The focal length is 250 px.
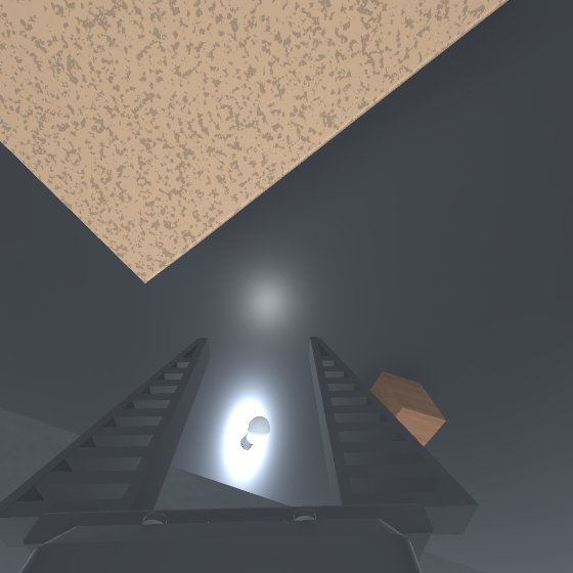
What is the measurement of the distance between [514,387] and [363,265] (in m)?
0.20

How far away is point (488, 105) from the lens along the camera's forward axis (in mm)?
153

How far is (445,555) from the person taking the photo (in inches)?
13.98

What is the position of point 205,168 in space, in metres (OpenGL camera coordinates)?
(-0.028, 0.041, -0.089)

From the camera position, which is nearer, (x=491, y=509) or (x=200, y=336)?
(x=200, y=336)

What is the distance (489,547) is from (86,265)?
592mm

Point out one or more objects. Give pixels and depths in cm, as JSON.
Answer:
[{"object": "cube", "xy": [409, 405], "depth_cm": 19.7}, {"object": "bulb", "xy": [256, 432], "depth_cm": 22.7}]

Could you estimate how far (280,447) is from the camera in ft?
0.86

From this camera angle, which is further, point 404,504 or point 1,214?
point 1,214

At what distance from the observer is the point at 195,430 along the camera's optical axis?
0.25m

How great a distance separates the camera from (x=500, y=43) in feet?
0.46

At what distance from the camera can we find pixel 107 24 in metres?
0.07

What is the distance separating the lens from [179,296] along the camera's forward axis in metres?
0.20

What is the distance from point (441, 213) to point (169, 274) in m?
0.20

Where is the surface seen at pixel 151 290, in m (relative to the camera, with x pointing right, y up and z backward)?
(-0.102, -0.003, -0.193)

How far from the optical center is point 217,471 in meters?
0.28

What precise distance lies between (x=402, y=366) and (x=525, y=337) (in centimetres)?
10.5
